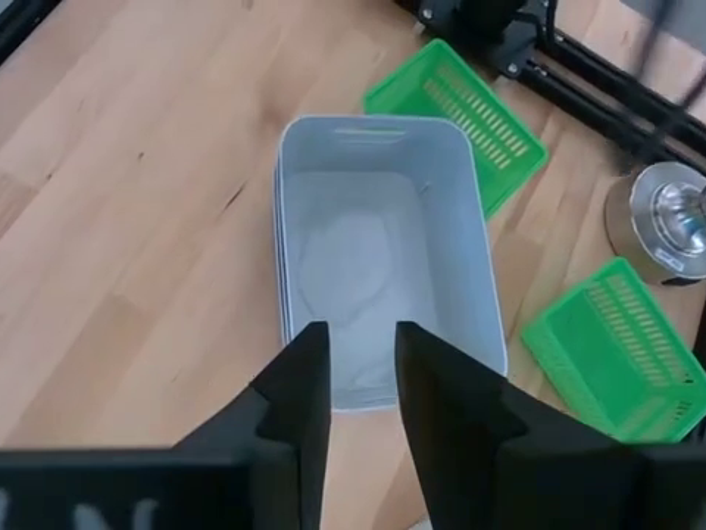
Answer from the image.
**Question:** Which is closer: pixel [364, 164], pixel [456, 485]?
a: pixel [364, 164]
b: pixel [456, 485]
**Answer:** b

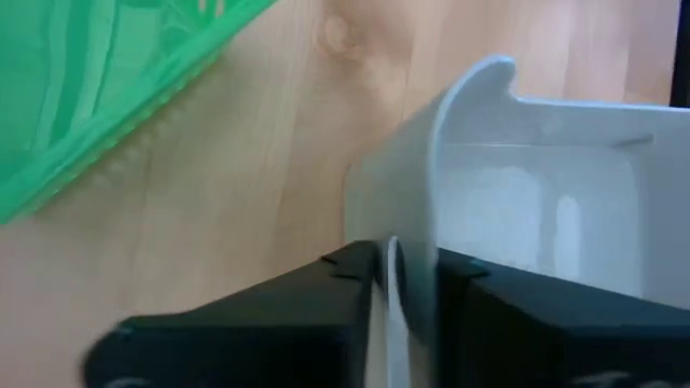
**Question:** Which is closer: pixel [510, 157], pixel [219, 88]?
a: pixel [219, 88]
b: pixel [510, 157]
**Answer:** a

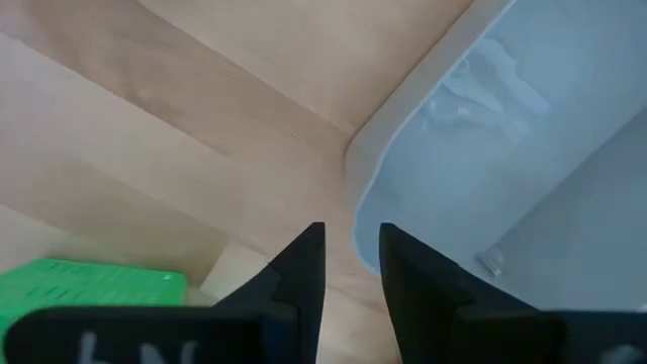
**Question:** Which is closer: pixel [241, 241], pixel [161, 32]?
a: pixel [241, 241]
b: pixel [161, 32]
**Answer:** b

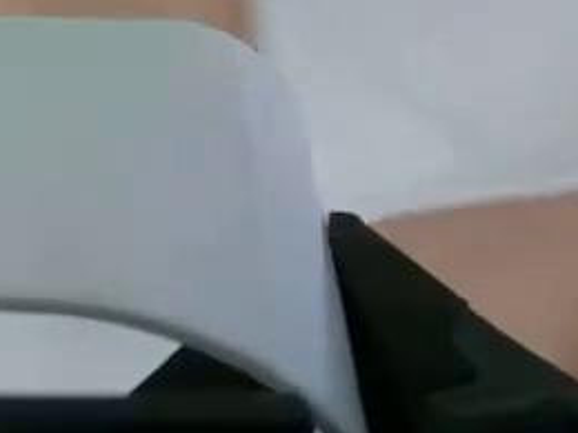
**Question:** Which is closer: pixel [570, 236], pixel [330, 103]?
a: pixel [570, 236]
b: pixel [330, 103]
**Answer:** b

